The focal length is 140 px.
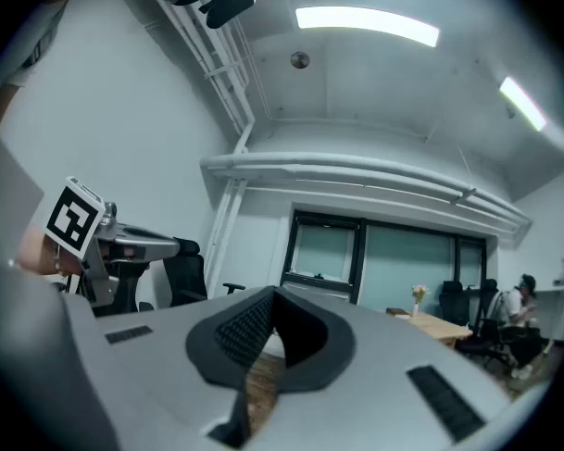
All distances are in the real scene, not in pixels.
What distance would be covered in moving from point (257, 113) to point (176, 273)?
2.338m

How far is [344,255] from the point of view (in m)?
1.672

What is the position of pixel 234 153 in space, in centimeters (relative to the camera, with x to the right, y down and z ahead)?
(-51.0, -77.5, 135.3)

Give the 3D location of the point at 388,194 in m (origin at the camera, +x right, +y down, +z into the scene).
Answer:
(1.213, -0.339, 1.342)

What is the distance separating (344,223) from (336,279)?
70.4 cm

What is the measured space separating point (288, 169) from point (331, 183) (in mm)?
526

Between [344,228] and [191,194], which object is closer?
[191,194]

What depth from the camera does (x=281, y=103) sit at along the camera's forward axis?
163.6 cm

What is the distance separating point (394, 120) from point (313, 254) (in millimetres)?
2275

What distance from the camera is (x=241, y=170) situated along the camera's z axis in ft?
4.882

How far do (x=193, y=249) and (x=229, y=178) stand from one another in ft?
3.242

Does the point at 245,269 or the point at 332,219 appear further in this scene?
the point at 332,219

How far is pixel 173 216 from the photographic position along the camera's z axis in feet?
4.101

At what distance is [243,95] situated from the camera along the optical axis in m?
1.172

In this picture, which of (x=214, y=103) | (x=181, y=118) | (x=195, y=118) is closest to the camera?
(x=181, y=118)

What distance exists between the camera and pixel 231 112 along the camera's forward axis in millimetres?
1346

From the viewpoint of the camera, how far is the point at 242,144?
1399 millimetres

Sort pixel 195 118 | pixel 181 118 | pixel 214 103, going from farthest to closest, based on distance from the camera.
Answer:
1. pixel 214 103
2. pixel 195 118
3. pixel 181 118

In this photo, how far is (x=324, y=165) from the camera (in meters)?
1.143

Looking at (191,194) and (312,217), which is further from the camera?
(312,217)

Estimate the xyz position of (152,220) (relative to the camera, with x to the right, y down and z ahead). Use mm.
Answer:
(-1210, -33, 1026)

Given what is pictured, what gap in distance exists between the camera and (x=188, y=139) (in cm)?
120.8

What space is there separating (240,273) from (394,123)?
9.719 feet
